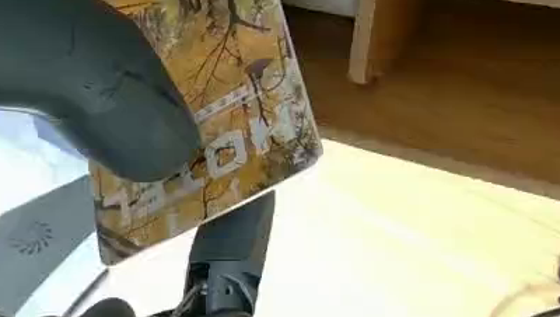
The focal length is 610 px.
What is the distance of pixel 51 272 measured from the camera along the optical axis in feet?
4.003

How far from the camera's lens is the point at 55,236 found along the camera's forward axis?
127.5 cm

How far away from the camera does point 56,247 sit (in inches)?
49.46

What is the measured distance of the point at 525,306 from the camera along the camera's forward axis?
0.331m
